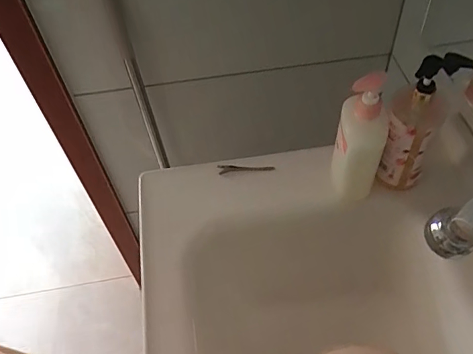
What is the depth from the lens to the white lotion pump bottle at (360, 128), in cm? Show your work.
Edge pixels: (374, 72), (348, 200)
Actual size parallel to the image plane ≈ 17.3 cm
Size in the image = sqrt((374 - 348)^2 + (200 - 72)^2) = 131 px
Focal length ≈ 440 px
Depth = focal length * actual size / size in the image = 440 * 17.3 / 131 = 58.1 cm
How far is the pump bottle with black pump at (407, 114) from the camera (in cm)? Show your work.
Edge pixels: (441, 57), (384, 185)
Actual size parallel to the image plane ≈ 18.1 cm
Size in the image = sqrt((441 - 384)^2 + (185 - 57)^2) = 140 px
Depth = focal length * actual size / size in the image = 440 * 18.1 / 140 = 56.9 cm
